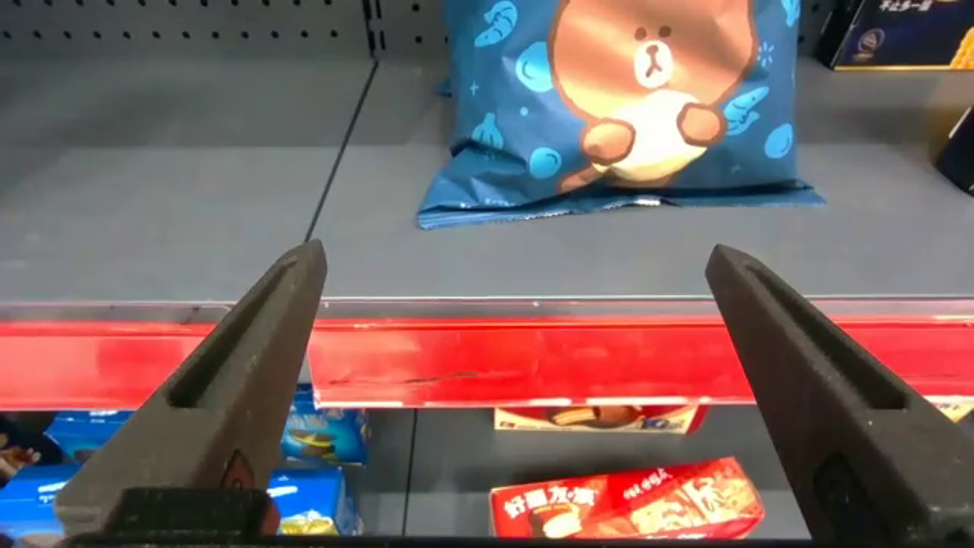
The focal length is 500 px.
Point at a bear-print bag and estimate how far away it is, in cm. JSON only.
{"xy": [624, 96], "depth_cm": 22.2}
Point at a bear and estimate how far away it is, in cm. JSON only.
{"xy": [650, 58], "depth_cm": 21.4}
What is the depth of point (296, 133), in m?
0.319
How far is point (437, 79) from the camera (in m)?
0.382
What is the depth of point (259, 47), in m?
0.408
